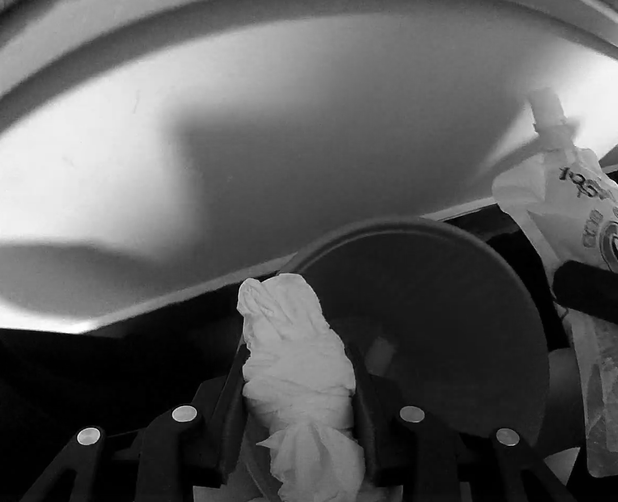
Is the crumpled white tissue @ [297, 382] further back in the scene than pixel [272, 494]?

no

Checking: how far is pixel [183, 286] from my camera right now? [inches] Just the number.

14.0

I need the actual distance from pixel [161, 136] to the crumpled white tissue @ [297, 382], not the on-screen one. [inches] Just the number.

5.3

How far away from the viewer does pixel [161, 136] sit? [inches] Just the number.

5.8

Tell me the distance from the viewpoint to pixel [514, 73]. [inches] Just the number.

6.7

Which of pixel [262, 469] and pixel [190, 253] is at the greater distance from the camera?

pixel [190, 253]

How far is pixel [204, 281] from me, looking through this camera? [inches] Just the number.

14.3

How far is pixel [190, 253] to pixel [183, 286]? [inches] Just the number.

3.5

